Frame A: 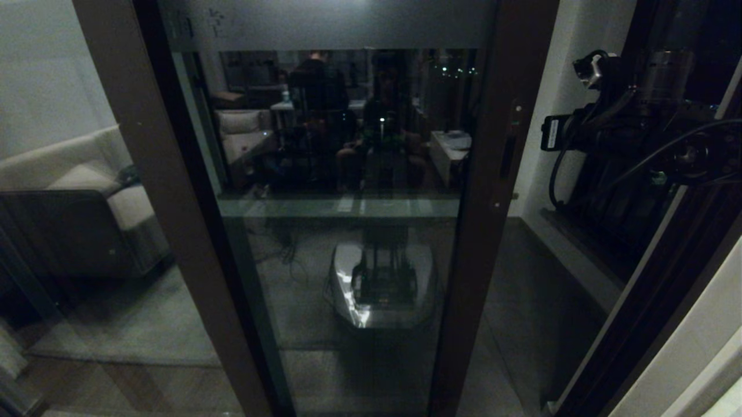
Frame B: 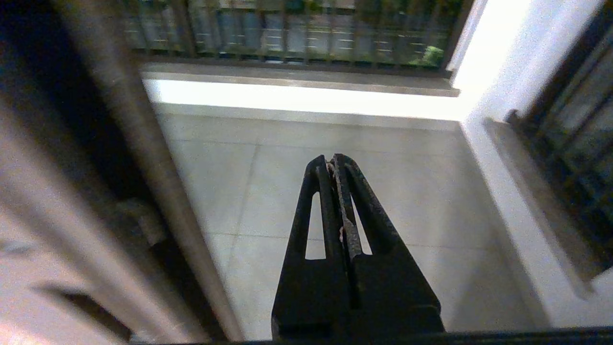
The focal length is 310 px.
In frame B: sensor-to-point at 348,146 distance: 178 cm
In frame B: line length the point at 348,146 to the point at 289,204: 47 cm
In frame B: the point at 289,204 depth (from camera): 173 cm
